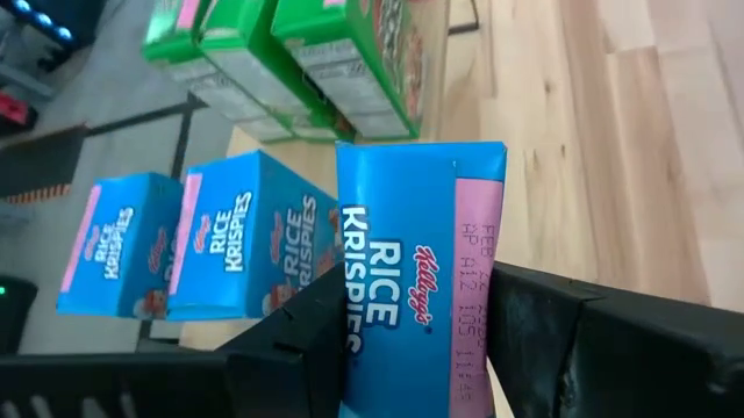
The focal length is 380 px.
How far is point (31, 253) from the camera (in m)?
2.178
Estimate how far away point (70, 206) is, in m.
2.183
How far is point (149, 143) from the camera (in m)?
2.037
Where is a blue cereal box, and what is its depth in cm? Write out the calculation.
Position in the image: (413, 279)
Endpoints: (345, 279), (488, 279)
Apparent span = 488 - 345 = 143 px
Physical span ≈ 3.3 cm
Depth = focal length × physical span / apparent span = 380 × 3.3 / 143 = 8.8 cm
